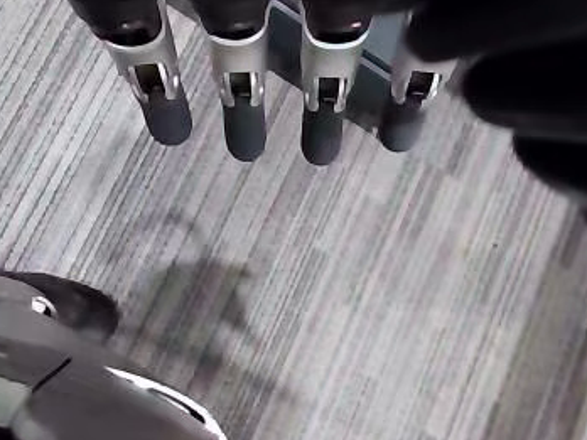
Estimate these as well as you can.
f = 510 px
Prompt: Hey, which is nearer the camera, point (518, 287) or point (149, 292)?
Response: point (149, 292)

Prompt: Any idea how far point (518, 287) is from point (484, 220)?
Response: 4.3 inches

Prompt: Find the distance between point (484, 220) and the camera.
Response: 28.1 inches

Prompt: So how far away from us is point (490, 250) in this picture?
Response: 27.9 inches

